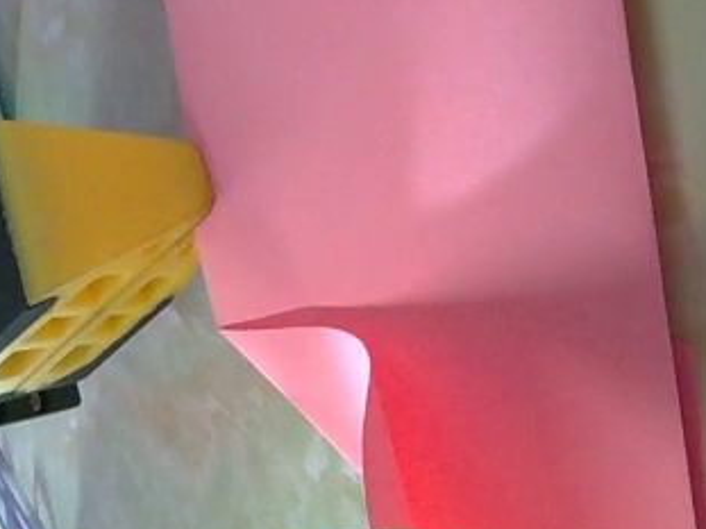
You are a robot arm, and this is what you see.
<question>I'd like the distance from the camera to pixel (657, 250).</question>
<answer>Somewhere near 11 cm.</answer>
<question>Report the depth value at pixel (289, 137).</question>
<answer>Somewhere near 16 cm.</answer>
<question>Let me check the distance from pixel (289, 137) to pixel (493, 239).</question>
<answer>Approximately 5 cm.</answer>
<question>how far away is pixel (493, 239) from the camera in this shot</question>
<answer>It's about 13 cm away.</answer>
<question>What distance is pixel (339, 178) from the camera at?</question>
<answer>Approximately 15 cm.</answer>
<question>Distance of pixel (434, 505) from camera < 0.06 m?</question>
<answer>no</answer>
